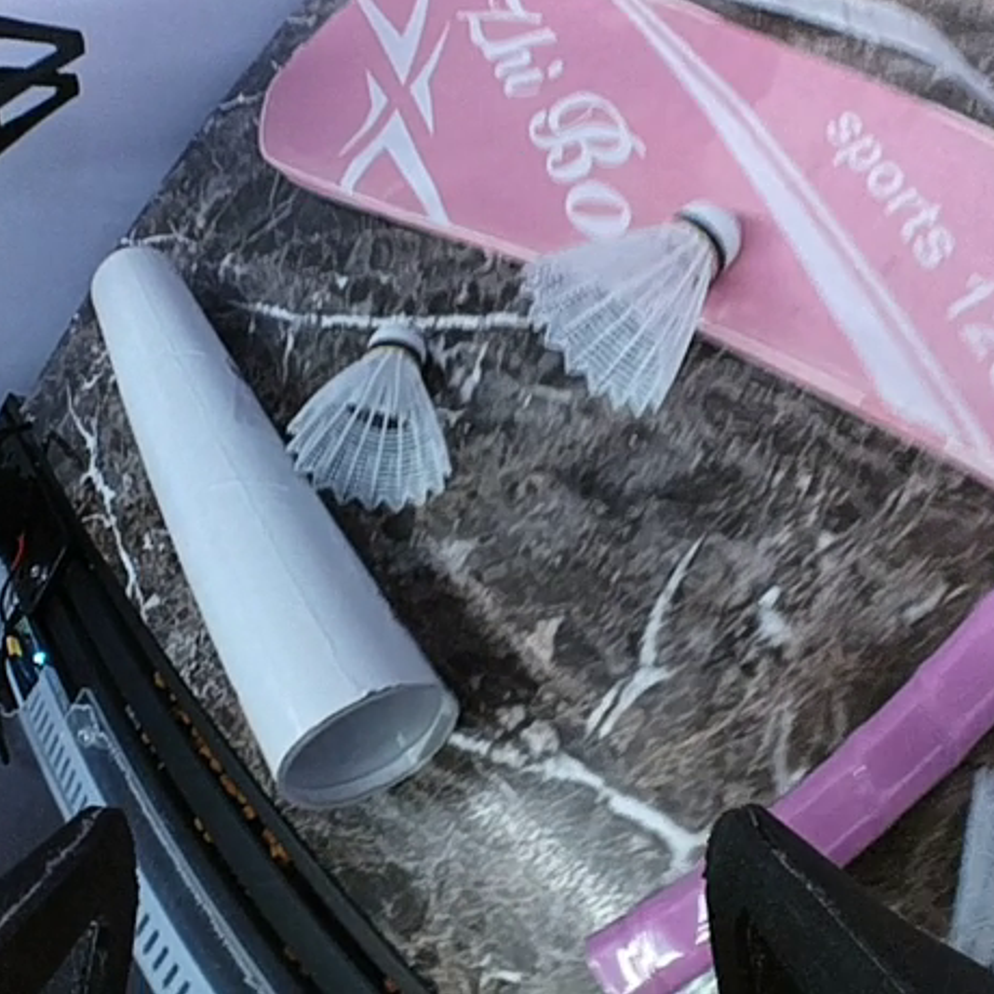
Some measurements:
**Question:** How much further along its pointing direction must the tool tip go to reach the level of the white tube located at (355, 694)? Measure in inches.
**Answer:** 4.1

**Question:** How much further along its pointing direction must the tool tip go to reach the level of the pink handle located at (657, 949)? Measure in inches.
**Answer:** 1.2

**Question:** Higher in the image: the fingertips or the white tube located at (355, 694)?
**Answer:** the white tube located at (355, 694)

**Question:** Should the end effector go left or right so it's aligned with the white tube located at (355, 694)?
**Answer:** left

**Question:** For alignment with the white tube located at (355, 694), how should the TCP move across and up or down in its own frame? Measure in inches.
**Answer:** left: 0.8, down: 2.4

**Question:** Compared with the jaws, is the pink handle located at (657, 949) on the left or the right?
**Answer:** right

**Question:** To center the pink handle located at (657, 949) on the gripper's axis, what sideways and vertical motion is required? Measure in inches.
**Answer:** right: 2.5, down: 3.7

